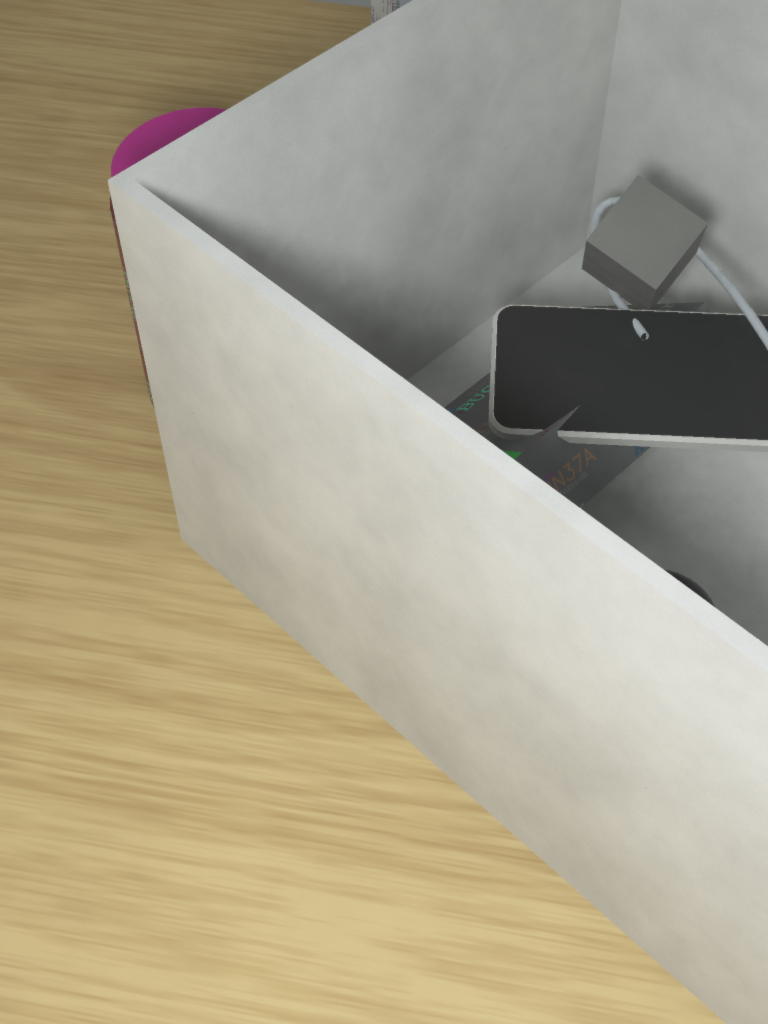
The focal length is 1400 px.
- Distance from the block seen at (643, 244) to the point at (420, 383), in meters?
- ~0.161 m
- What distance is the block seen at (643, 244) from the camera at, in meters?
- ~0.615 m
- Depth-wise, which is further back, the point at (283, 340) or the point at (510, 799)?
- The point at (510, 799)
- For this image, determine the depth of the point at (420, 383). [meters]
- ~0.735 m
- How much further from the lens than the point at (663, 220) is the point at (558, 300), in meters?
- ~0.155 m
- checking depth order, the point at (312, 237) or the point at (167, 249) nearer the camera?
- The point at (167, 249)
